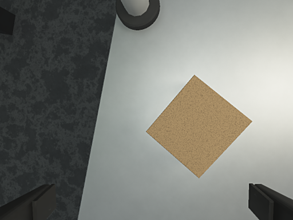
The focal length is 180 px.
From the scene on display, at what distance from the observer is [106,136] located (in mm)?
398

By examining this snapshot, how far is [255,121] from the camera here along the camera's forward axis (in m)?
0.349

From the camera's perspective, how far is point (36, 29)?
4.257 feet

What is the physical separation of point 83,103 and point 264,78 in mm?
1126

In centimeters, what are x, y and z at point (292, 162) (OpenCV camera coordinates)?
(27.5, 10.0, 34.1)

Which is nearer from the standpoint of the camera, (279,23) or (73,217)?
(279,23)

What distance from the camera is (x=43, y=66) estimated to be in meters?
1.296

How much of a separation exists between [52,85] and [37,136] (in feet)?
1.272

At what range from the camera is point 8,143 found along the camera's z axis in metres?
1.359

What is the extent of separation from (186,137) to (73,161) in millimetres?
1200

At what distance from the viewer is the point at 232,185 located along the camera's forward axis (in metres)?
0.359

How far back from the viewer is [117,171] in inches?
15.61

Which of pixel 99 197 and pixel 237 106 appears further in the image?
pixel 99 197

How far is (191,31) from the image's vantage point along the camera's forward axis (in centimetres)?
36.4

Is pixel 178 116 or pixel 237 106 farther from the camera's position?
pixel 237 106

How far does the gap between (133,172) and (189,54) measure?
0.273 meters

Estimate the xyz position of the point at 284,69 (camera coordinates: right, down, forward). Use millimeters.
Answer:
(259, -75, 339)
